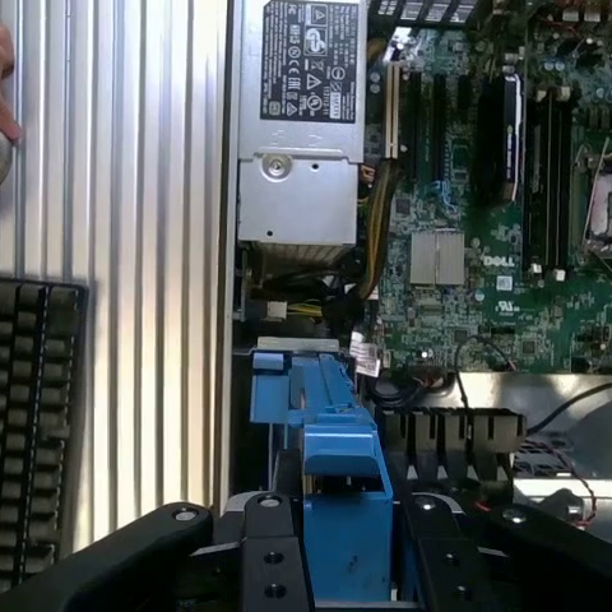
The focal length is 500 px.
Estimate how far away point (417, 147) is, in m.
0.412
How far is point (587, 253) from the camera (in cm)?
41.8
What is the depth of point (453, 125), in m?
0.417
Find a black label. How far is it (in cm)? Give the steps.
Position in the image: (311, 37)
Endpoints: (263, 59), (357, 63)
Span in pixels = sqrt((357 - 263)^2 + (63 - 59)^2) = 94 px
Physical span ≈ 5.0 cm
Depth = focal length * physical span / span in pixels = 500 * 5.0 / 94 = 26.6 cm
